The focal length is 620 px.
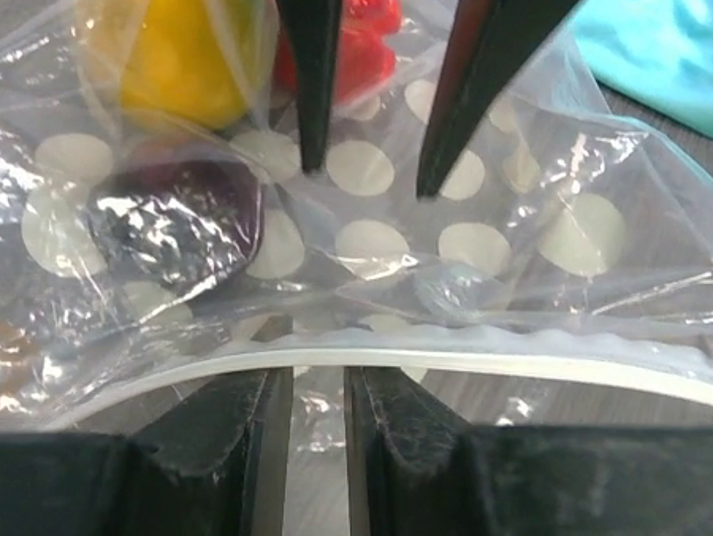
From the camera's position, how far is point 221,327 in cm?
18.8

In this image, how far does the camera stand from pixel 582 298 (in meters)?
0.228

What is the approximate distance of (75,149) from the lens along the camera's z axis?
0.200 meters

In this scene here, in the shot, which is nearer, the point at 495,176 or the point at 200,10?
the point at 200,10

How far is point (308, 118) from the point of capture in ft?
0.508

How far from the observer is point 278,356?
114 millimetres

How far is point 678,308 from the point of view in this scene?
0.237 m

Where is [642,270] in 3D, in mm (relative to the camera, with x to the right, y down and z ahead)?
(109, 1, 241)

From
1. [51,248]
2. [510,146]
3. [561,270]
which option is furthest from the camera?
[510,146]

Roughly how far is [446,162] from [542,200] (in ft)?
0.313

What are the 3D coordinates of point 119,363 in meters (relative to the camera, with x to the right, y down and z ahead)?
(-0.068, 0.027, 0.174)

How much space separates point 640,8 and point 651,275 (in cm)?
19.5

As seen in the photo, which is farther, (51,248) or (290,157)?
(290,157)

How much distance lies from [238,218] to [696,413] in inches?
6.88

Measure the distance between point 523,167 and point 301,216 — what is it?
96mm

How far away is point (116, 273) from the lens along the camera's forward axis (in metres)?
0.183

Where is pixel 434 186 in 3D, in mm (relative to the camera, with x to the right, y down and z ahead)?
(21, -23, 173)

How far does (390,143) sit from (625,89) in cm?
15.5

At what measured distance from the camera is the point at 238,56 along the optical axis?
0.203m

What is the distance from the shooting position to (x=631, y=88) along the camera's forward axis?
32.9 centimetres

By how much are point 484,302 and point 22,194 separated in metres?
0.156

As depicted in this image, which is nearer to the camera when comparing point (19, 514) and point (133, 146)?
point (19, 514)

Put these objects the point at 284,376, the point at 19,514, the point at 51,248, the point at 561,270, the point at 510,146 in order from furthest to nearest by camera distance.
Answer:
the point at 510,146 > the point at 561,270 > the point at 51,248 > the point at 284,376 > the point at 19,514
